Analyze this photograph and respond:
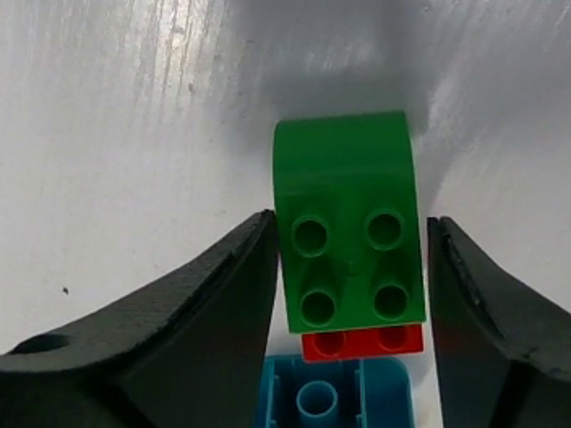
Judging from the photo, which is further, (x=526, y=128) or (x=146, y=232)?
(x=146, y=232)

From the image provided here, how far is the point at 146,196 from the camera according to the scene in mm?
174

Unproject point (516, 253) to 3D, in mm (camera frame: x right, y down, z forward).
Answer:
(68, 12, 182)

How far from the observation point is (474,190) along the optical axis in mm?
166

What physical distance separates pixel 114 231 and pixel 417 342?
0.09m

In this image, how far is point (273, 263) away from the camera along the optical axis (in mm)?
138

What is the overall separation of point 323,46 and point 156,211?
6.8cm

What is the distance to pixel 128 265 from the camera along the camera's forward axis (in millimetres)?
193

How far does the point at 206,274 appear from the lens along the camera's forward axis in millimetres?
107

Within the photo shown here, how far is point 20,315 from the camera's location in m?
0.21

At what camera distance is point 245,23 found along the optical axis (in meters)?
0.14

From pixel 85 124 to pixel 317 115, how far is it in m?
0.06

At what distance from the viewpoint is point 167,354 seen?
7.8cm

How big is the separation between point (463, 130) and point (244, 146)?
0.179 ft

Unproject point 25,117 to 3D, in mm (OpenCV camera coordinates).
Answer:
(-61, -23, 158)

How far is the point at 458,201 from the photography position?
6.66 inches

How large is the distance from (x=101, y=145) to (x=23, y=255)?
49 mm

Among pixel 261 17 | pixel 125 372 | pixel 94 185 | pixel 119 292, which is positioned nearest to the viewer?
pixel 125 372

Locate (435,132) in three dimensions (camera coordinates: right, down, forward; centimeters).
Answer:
(3.7, -2.0, 15.3)

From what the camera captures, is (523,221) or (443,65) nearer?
(443,65)

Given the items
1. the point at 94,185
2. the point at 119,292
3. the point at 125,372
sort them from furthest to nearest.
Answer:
the point at 119,292
the point at 94,185
the point at 125,372

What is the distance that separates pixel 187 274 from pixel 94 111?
0.214 feet

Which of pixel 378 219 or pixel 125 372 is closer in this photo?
pixel 125 372
